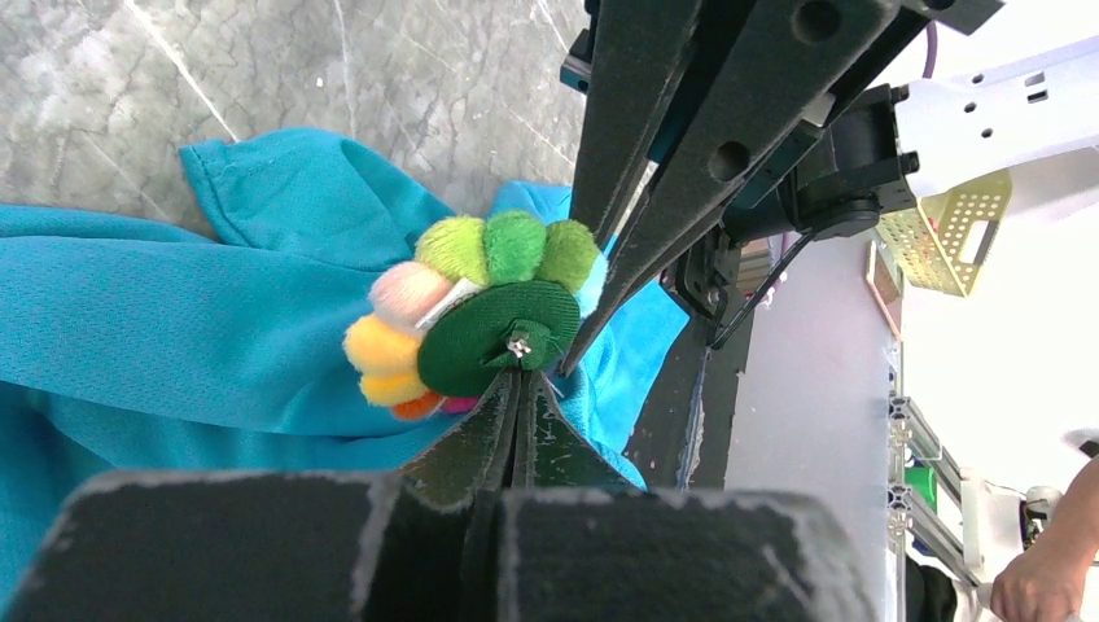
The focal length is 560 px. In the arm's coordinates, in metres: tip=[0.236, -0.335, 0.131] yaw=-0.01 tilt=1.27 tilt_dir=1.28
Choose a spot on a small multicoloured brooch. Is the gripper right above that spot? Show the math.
Small multicoloured brooch: at (482, 305)
Going straight down, the gripper lands at: (343, 410)
Error right in the image ~ -0.027 m, after correcting for the viewing angle (in raw pixels, the point is right of the landing spot)
Error up in the image ~ 0.012 m
Image right, in the arm's axes = (cos(yaw), sin(yaw)) = (cos(-0.01), sin(-0.01)) = (1.000, -0.010)
Image up, in the arm's axes = (-sin(yaw), cos(yaw)) = (0.010, 1.000)
Move = error right * image right + error up * image up = -0.027 * (1.000, -0.010) + 0.012 * (0.010, 1.000) = (-0.027, 0.012) m
Goal = tip + move = (0.236, -0.335) + (-0.027, 0.012) = (0.209, -0.323) m
Distance to move = sqrt((-0.027)**2 + 0.012**2) = 0.030 m
Lined up (within 0.02 m)? 0.030 >= 0.02, so no
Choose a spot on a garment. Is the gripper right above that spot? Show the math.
Garment: at (176, 369)
Going straight down, the gripper lands at: (343, 410)
Error right in the image ~ -0.070 m
Error up in the image ~ 0.002 m
Image right, in the arm's axes = (cos(yaw), sin(yaw)) = (cos(-0.01), sin(-0.01)) = (1.000, -0.010)
Image up, in the arm's axes = (-sin(yaw), cos(yaw)) = (0.010, 1.000)
Move = error right * image right + error up * image up = -0.070 * (1.000, -0.010) + 0.002 * (0.010, 1.000) = (-0.070, 0.003) m
Goal = tip + move = (0.236, -0.335) + (-0.070, 0.003) = (0.166, -0.332) m
Distance to move = sqrt((-0.070)**2 + 0.003**2) = 0.070 m
Lined up (within 0.02 m)? 0.070 >= 0.02, so no
